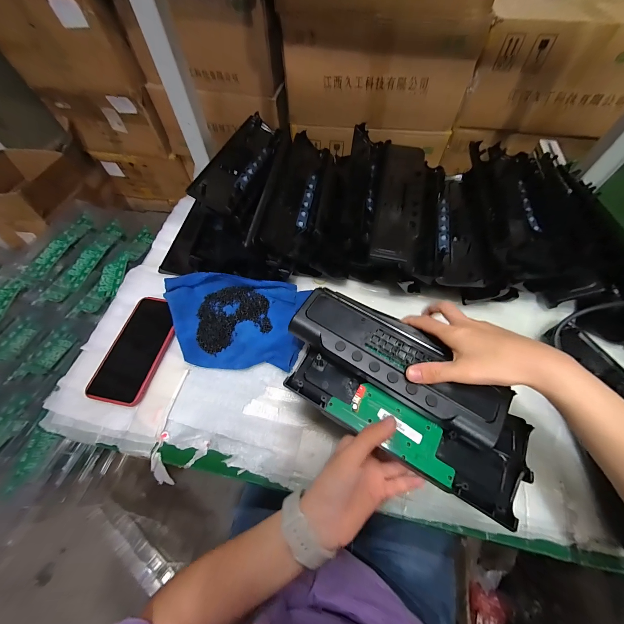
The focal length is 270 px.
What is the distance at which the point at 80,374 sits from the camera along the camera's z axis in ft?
1.267

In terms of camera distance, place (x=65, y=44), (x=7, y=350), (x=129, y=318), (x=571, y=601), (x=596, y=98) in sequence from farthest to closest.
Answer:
1. (x=65, y=44)
2. (x=596, y=98)
3. (x=571, y=601)
4. (x=7, y=350)
5. (x=129, y=318)

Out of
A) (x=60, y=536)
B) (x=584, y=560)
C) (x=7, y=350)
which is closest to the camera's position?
(x=584, y=560)

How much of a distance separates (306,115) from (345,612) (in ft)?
3.855

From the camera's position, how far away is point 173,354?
15.75 inches

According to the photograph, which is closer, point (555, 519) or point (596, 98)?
point (555, 519)

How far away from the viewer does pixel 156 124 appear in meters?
1.190

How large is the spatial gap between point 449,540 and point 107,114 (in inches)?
73.17

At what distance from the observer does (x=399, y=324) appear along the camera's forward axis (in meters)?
0.352

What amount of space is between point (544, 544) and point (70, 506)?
27.82 inches

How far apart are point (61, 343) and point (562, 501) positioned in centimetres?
86.7

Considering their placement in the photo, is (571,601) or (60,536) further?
(60,536)

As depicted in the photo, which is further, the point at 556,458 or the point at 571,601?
the point at 571,601

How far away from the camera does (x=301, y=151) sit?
0.480 meters

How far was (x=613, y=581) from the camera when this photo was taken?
0.672 m

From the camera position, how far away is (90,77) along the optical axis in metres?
1.196

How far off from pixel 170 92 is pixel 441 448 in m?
0.696

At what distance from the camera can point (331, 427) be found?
1.148 feet

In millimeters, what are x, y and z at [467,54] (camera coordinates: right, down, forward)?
(426, -704, 741)

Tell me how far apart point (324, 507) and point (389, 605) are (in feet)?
0.774

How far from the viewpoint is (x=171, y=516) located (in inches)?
36.00

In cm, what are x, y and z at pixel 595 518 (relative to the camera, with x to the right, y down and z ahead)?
(31.8, 23.2, 30.4)

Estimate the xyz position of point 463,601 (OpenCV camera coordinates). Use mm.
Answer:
(370, 707, 661)
